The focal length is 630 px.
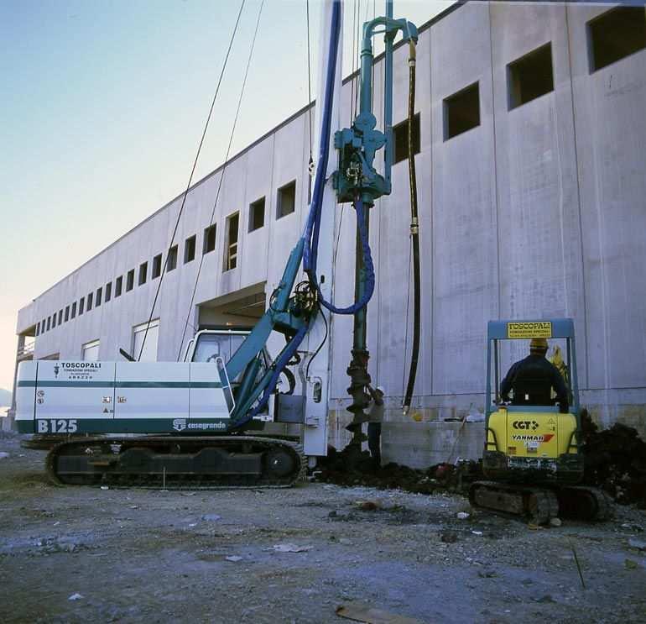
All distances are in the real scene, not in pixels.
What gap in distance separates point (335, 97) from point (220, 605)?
923 centimetres

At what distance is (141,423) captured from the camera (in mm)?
9188

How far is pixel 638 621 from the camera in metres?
3.40

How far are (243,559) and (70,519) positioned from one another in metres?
2.72

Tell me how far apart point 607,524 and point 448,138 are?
9.27 metres

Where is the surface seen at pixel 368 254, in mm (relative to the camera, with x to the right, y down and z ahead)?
(740, -937, 10148)

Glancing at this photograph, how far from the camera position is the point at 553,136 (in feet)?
37.3

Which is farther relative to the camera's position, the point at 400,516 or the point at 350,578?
the point at 400,516

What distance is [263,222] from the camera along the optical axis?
20.1 m

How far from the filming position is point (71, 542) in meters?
5.15

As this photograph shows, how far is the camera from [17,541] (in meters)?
5.19

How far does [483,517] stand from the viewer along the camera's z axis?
668 centimetres

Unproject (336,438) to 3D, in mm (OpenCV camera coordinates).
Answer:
(329, 3014, 14914)

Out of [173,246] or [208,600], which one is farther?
[173,246]

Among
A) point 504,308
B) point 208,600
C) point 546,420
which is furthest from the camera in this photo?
point 504,308

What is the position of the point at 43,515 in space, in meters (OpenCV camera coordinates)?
(-2.94, 2.14, 6.60)

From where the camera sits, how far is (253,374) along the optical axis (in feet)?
32.6

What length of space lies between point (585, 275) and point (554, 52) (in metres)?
4.34

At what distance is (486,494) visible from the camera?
7023 mm

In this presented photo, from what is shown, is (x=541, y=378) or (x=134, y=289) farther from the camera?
(x=134, y=289)

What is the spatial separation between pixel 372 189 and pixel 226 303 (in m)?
12.1

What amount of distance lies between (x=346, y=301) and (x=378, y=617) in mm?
12454

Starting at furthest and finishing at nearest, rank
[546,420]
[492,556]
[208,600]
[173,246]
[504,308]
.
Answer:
[173,246] → [504,308] → [546,420] → [492,556] → [208,600]
